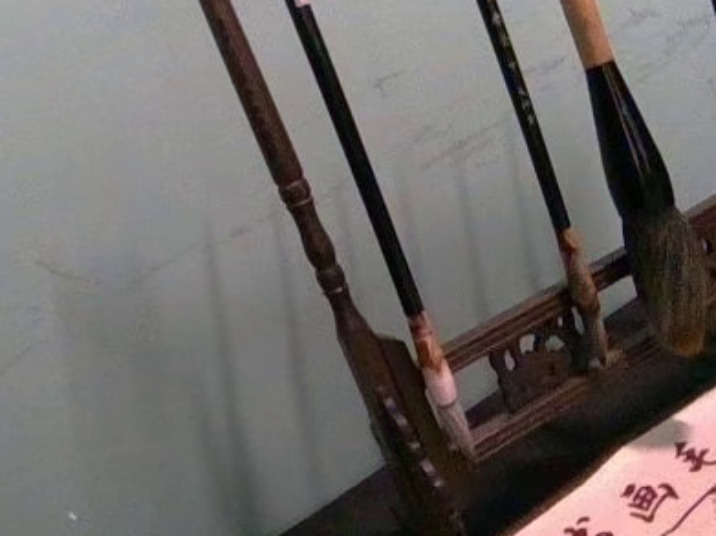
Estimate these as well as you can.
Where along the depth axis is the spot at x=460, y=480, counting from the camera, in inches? It's about 10.2in away.
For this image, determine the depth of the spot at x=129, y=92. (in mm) Somewhere near 303mm.
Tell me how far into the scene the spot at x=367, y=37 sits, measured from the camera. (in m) 0.348m.
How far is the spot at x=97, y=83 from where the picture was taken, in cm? The camera is 29.7cm from the spot at x=97, y=83.
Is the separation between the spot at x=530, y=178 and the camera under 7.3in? No
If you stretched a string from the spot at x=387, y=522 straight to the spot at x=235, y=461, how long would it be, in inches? approx 3.1in
